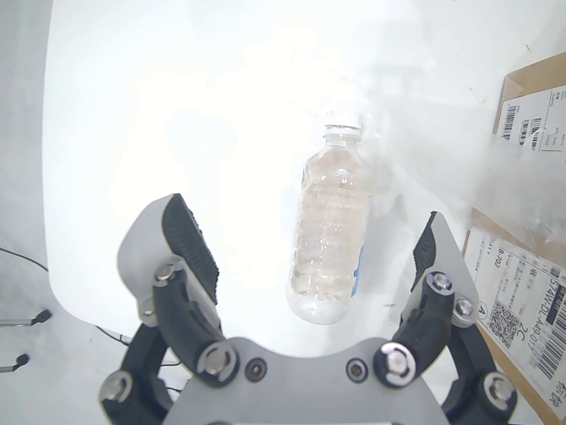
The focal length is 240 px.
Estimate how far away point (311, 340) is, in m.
0.283
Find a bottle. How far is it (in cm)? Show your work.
Location: (336, 177)
Opposite edges: (317, 323), (347, 109)
Span in pixels = sqrt((347 - 317)**2 + (323 - 109)**2) = 216 px
True span ~ 17.7 cm
Depth = focal length * true span / span in pixels = 240 * 17.7 / 216 = 19.7 cm
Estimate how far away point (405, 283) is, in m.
0.259
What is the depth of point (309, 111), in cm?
22.6
